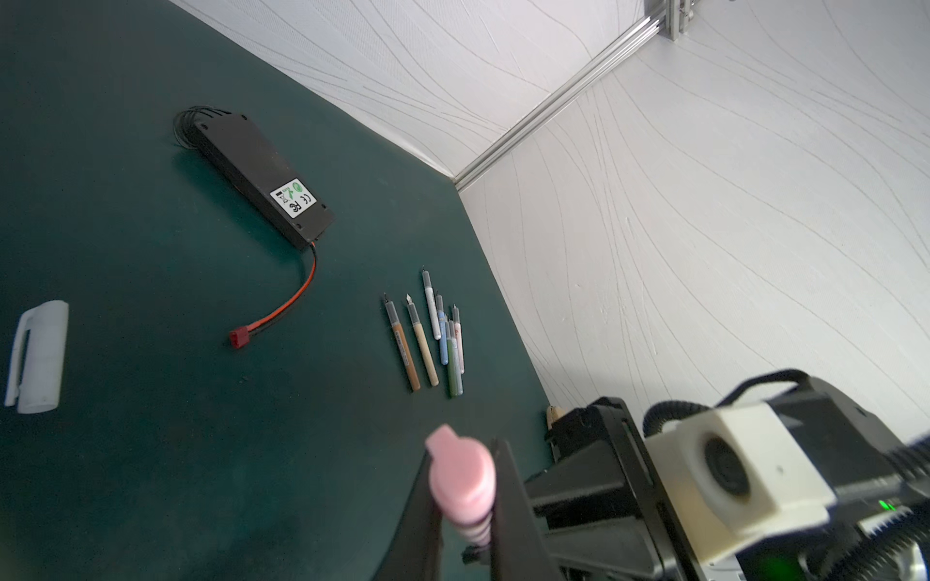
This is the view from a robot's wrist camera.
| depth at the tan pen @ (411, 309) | 458 millimetres |
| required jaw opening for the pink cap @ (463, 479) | 13 millimetres |
